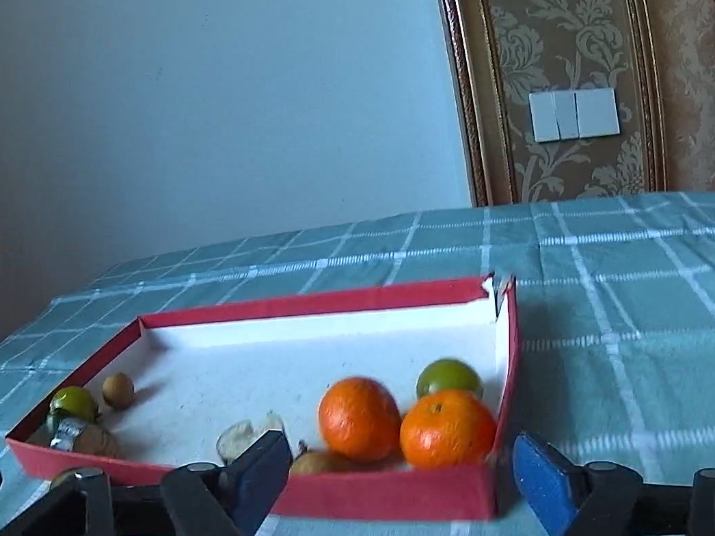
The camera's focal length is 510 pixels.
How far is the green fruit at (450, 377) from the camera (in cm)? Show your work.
True span ~ 3.1 cm
Edges: (419, 378), (479, 377)
Apparent span = sqrt((479 - 419)**2 + (378 - 377)**2) = 60 px
Depth = focal length * true span / apparent span = 510 * 3.1 / 60 = 26.4 cm
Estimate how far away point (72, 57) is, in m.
0.76
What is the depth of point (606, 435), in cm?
23.3
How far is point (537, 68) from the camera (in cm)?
78.5
